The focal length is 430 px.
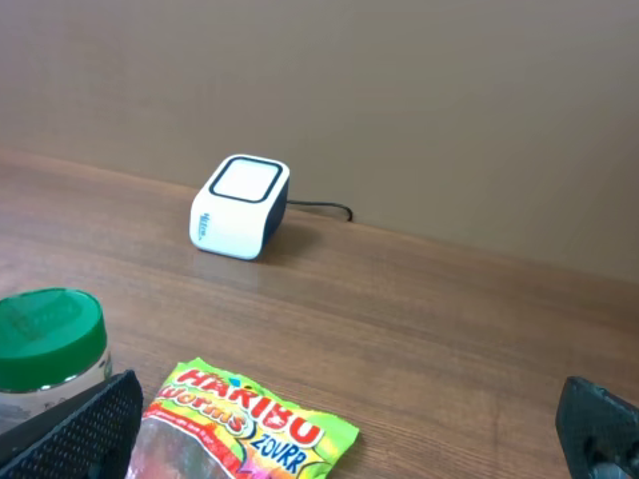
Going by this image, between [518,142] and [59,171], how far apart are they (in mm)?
677

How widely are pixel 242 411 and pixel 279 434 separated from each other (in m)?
0.028

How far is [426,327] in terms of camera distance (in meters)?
0.432

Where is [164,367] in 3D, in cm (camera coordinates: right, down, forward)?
(-12.1, 10.1, 35.0)

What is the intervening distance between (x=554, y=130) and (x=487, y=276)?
20.3 centimetres

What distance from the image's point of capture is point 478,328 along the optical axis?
1.440ft

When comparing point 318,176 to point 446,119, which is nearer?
point 446,119

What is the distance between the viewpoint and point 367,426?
31.7 cm

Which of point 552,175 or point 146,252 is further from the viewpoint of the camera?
point 552,175

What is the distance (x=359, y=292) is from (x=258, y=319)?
12.1 centimetres

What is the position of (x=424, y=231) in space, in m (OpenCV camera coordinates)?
(0.156, -0.012, 0.627)

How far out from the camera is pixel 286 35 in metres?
0.566

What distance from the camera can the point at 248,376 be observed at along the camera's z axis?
1.147ft

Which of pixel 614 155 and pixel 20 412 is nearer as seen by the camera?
pixel 20 412

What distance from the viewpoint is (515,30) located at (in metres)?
0.489

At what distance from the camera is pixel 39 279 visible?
439mm

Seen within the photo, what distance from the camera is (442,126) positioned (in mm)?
558

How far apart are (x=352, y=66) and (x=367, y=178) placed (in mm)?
152

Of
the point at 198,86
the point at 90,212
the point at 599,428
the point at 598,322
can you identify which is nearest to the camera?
the point at 599,428

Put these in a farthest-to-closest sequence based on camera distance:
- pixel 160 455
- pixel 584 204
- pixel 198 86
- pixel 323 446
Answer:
pixel 198 86 → pixel 584 204 → pixel 323 446 → pixel 160 455

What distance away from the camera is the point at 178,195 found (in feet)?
2.188

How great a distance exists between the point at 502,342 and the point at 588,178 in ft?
0.881

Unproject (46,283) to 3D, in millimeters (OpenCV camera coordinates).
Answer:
(-262, 42, 433)
